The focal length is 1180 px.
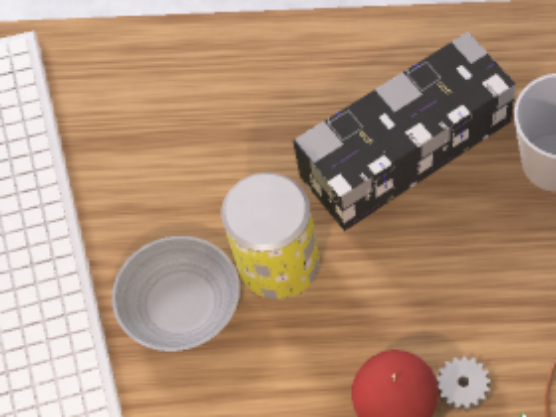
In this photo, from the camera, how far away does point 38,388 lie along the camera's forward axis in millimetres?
1054

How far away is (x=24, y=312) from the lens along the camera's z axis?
108.9 cm

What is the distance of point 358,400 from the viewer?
3.213 feet

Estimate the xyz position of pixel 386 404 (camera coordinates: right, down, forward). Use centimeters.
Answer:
(8.8, 16.0, 96.3)

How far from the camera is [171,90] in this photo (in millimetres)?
1204

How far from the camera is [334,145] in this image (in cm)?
107.7

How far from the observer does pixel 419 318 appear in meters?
1.063

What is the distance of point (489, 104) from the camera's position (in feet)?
3.572

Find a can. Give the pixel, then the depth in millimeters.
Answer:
[271,235], 995 millimeters

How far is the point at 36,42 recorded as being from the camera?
1.230 meters
